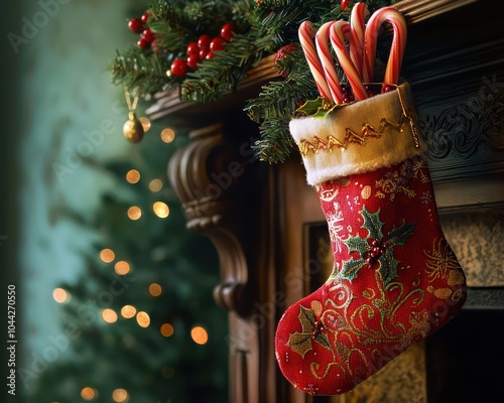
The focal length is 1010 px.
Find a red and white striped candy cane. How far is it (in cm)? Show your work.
Pixel: (394, 48)
Edges: (383, 86), (388, 7)
Size in pixels = sqrt((388 - 383)^2 + (86 - 7)^2) = 79 px
Actual size ≈ 9.7 cm
Distance from the camera = focal length * actual size / size in pixels = 1010 * 9.7 / 79 = 124.0 cm
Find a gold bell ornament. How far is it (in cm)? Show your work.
Pixel: (132, 121)
Edges: (126, 89), (135, 142)
Size in pixels = sqrt((135 - 126)^2 + (142 - 89)^2) = 54 px
Actual size ≈ 8.8 cm
Distance from the camera = focal length * actual size / size in pixels = 1010 * 8.8 / 54 = 164.6 cm
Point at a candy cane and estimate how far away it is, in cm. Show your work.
Pixel: (329, 61)
Edges: (321, 26), (337, 103)
Size in pixels = sqrt((337 - 321)^2 + (103 - 26)^2) = 79 px
Actual size ≈ 9.8 cm
Distance from the camera = focal length * actual size / size in pixels = 1010 * 9.8 / 79 = 125.3 cm
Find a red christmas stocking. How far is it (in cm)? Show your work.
Pixel: (369, 249)
Edges: (351, 388), (384, 95)
Size in pixels = sqrt((384 - 351)^2 + (388 - 95)^2) = 295 px
Actual size ≈ 36.9 cm
Distance from the camera = focal length * actual size / size in pixels = 1010 * 36.9 / 295 = 126.3 cm
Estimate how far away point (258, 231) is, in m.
1.794
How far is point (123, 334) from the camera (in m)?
2.038
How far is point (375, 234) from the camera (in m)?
1.259
